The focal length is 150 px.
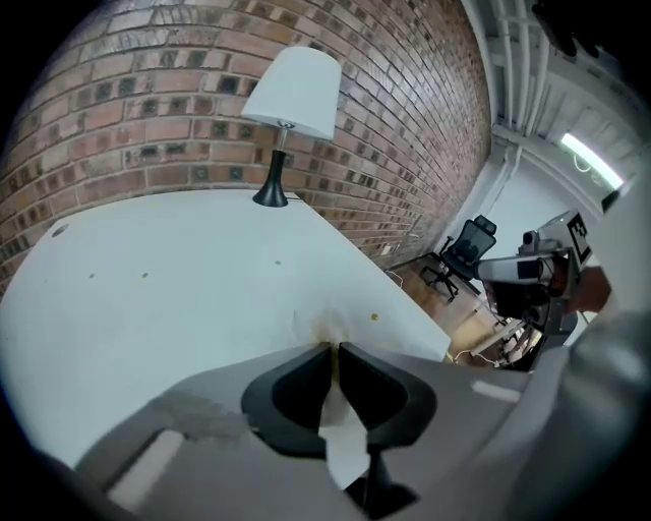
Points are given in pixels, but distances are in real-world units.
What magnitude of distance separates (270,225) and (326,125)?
0.237 metres

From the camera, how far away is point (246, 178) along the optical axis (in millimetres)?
397

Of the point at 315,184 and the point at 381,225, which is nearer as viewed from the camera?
the point at 315,184

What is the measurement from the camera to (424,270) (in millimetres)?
2135

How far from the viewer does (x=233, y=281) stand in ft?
0.554

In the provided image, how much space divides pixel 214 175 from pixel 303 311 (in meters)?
0.459

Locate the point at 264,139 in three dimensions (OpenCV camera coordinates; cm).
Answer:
(-18.9, -36.6, 35.1)

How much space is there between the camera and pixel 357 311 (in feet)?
0.643

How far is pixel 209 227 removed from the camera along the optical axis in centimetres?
22.8

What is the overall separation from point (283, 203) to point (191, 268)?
0.292 m

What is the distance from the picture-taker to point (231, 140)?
0.302 meters

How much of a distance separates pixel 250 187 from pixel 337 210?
0.397 metres

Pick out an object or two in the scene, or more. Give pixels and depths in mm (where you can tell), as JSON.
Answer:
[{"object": "white shade", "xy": [294, 92]}, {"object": "table", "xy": [153, 274]}, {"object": "white tissue", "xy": [344, 444]}, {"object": "office chair", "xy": [463, 250], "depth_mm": 1797}]

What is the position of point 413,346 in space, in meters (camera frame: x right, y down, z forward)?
(0.109, 0.106, 0.175)

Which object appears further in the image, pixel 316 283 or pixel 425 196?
pixel 425 196

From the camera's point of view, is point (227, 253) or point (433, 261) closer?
point (227, 253)

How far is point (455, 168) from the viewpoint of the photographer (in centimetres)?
112.8

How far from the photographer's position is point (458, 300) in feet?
6.098
